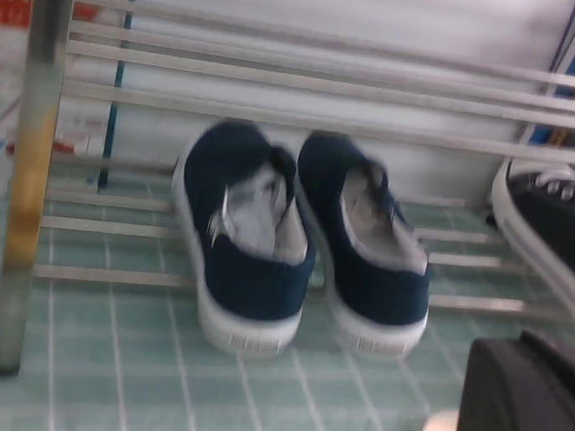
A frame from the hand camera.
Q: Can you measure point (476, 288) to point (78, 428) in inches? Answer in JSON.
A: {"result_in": 17.2}
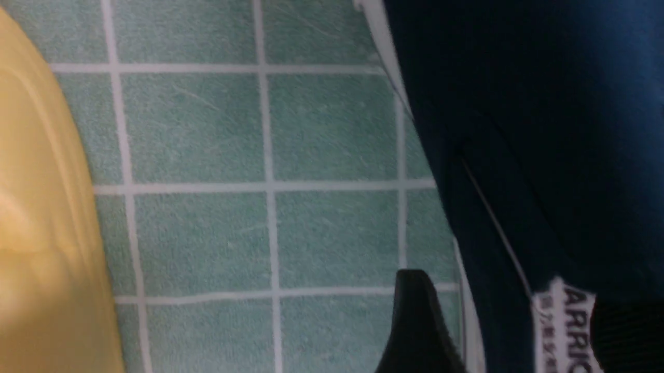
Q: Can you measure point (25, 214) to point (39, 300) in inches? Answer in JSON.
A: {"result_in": 1.0}
